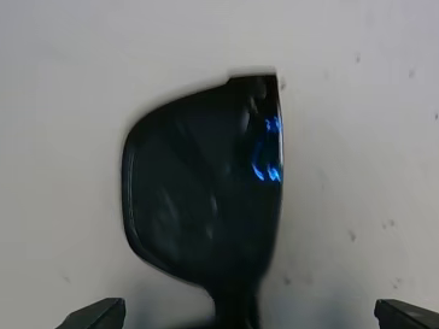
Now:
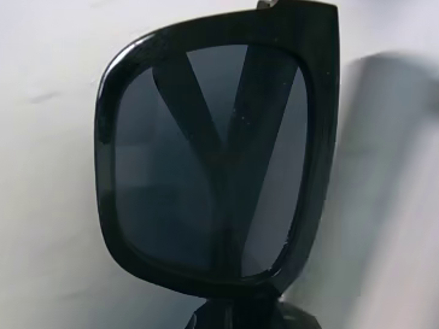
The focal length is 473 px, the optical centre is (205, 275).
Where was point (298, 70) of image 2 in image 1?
moved
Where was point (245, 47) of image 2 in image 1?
moved
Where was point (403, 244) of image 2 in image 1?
out of view
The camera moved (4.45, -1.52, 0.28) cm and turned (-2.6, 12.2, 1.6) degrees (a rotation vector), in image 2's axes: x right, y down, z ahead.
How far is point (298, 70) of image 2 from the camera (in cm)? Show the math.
Same point in image 1: it moved, so can't triangulate
Estimated depth: about 9.9 cm
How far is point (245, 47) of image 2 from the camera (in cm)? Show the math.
Same point in image 1: it moved, so can't triangulate
Estimated depth: about 9.7 cm
